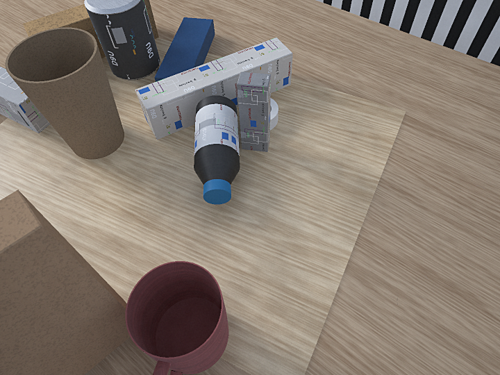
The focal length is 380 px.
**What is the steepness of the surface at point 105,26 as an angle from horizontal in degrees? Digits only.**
90

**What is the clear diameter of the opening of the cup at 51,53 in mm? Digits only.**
86

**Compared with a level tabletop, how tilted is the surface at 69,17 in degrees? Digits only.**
0

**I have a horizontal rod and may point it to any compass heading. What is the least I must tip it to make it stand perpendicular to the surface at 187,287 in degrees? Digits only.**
2

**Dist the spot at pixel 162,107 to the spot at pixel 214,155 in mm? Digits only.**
103

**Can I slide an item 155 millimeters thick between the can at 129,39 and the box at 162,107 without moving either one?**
no

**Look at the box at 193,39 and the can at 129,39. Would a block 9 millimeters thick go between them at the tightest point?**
yes

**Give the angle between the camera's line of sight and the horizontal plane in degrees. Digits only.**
55

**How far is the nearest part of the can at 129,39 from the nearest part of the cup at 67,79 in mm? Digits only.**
69

